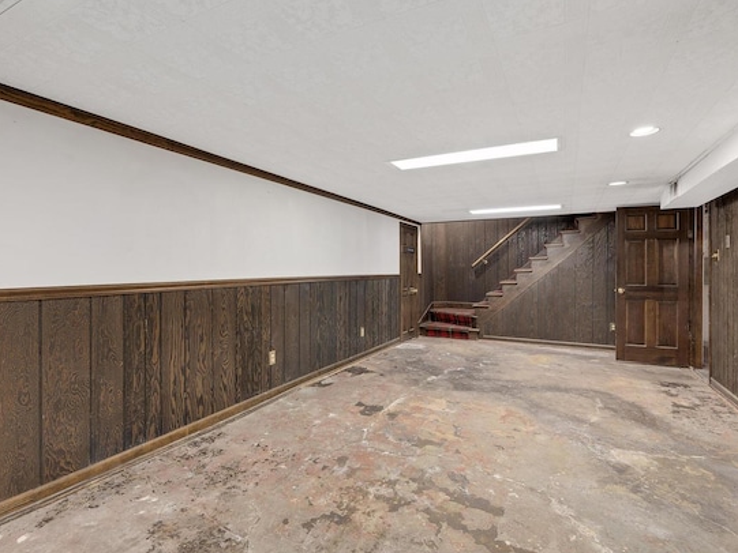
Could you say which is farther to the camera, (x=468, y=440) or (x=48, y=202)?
(x=468, y=440)

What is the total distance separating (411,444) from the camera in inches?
107

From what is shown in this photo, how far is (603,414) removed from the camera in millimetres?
3328

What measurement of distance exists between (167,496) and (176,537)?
0.39 meters

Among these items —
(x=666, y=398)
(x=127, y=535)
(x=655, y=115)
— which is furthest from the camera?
(x=666, y=398)

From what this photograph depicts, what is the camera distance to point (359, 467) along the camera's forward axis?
2.41 metres

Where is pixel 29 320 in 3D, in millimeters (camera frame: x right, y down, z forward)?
(-1868, 242, 2013)

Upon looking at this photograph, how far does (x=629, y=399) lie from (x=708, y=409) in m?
0.60

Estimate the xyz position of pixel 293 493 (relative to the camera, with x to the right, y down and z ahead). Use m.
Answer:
(-0.43, 1.24, 2.14)

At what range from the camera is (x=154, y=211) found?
2633 millimetres

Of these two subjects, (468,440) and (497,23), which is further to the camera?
(468,440)

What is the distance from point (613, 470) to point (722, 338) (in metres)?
2.70

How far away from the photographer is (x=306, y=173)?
3.59 meters

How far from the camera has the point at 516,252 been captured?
7.87 metres

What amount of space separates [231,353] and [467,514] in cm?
222

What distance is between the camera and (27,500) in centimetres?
199

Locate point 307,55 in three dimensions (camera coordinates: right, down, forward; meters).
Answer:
(-0.27, -0.96, 1.59)

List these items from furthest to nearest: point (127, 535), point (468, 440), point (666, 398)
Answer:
point (666, 398) → point (468, 440) → point (127, 535)

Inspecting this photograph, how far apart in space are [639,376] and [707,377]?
29.1 inches

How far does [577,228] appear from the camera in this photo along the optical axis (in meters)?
6.90

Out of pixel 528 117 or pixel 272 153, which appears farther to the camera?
pixel 272 153

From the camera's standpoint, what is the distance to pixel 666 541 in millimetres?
1799

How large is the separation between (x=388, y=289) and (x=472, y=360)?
1.72 m
